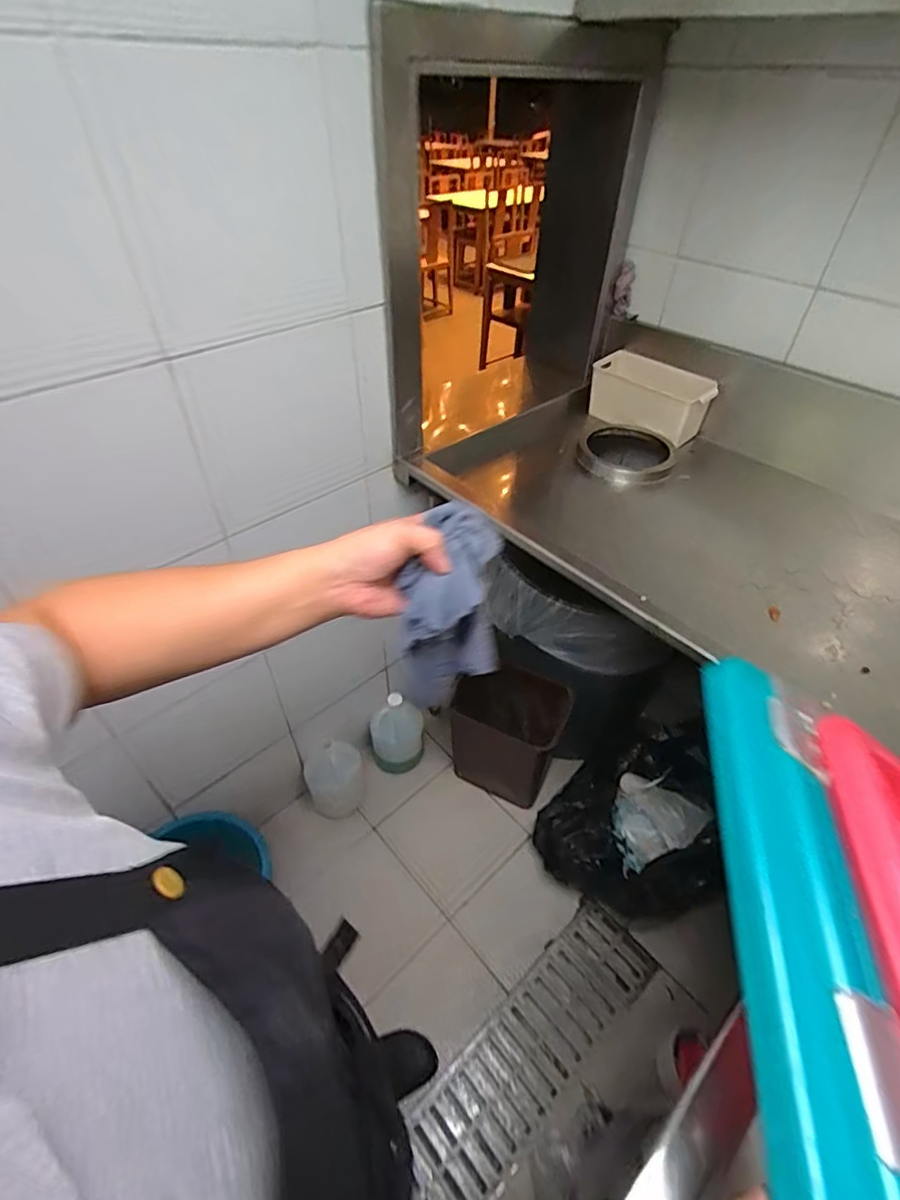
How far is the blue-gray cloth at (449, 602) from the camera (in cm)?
51.7
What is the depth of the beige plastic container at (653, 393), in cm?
132.4
